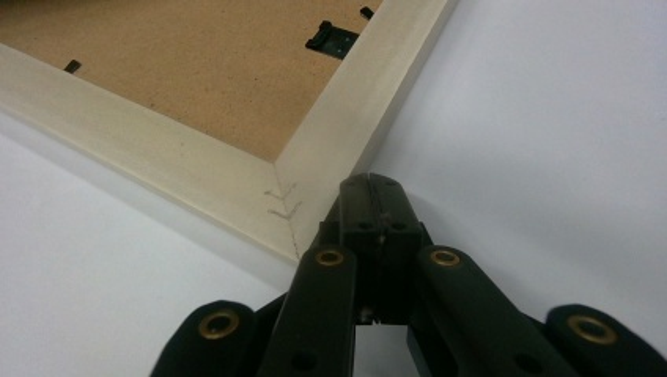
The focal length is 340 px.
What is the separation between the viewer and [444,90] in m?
0.15

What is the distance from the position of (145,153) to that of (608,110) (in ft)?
0.63

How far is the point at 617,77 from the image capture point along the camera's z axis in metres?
0.15

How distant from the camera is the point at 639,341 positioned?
52mm

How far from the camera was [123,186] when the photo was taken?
0.462 ft

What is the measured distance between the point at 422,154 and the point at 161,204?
0.10 m

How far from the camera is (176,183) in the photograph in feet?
0.41

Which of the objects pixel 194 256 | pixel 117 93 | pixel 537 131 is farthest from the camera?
pixel 117 93

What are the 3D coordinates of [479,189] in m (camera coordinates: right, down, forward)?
(0.057, 0.000, 0.134)

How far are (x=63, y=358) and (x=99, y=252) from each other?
39mm

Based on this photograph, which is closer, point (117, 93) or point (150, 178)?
point (150, 178)

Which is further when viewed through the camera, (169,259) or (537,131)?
(537,131)

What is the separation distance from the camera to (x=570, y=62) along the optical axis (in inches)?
6.09

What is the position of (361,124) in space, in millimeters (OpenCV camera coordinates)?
(11, -24, 131)

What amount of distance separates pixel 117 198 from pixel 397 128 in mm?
118

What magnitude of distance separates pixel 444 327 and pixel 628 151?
0.13 metres

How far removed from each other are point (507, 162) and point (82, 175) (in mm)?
181

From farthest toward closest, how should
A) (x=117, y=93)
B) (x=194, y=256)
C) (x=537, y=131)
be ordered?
(x=117, y=93) → (x=537, y=131) → (x=194, y=256)

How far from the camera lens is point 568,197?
5.07 inches

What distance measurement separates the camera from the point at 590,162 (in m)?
0.13

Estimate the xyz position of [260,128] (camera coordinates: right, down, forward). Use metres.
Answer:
(-0.033, -0.027, 0.156)

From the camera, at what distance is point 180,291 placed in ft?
0.36
